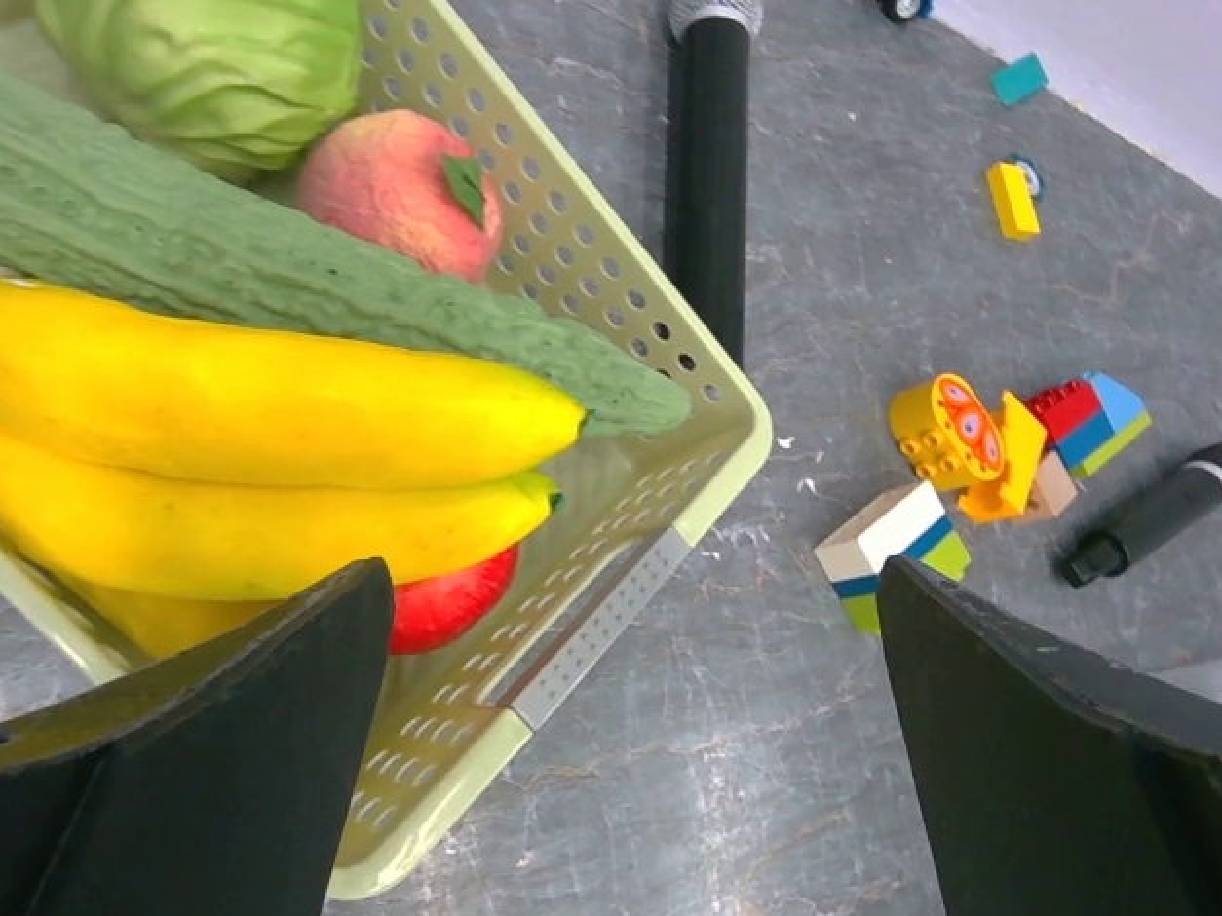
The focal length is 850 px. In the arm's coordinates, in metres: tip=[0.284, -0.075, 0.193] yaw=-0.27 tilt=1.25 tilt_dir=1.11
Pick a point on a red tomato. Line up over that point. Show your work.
Red tomato: pixel (460, 601)
Going straight down, the gripper lands at: (433, 644)
Error right in the picture ≈ 0.006 m
Error up in the picture ≈ 0.013 m
Picture right, in the arm's axes = (cos(yaw), sin(yaw)) = (cos(-0.27), sin(-0.27)) = (0.964, -0.267)
Picture up, in the arm's axes = (-sin(yaw), cos(yaw)) = (0.267, 0.964)
Move = error right × picture right + error up × picture up = 0.006 × (0.964, -0.267) + 0.013 × (0.267, 0.964) = (0.009, 0.011) m
New position = tip + move = (0.284, -0.075) + (0.009, 0.011) = (0.293, -0.064) m
Length of the move = √(0.009² + 0.011²) = 0.014 m
Lined up before moving (within 0.02 m)? 0.014 < 0.02, so yes
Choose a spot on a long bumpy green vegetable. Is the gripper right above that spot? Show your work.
Long bumpy green vegetable: pixel (195, 234)
Going straight down, the gripper lands at: (433, 644)
Error right in the picture ≈ -0.078 m
Error up in the picture ≈ 0.094 m
Picture right, in the arm's axes = (cos(yaw), sin(yaw)) = (cos(-0.27), sin(-0.27)) = (0.964, -0.267)
Picture up, in the arm's axes = (-sin(yaw), cos(yaw)) = (0.267, 0.964)
Move = error right × picture right + error up × picture up = -0.078 × (0.964, -0.267) + 0.094 × (0.267, 0.964) = (-0.050, 0.111) m
New position = tip + move = (0.284, -0.075) + (-0.050, 0.111) = (0.234, 0.036) m
Length of the move = √((-0.050)² + 0.111²) = 0.122 m
Lined up (within 0.02 m)? 0.122 ≥ 0.02, so no
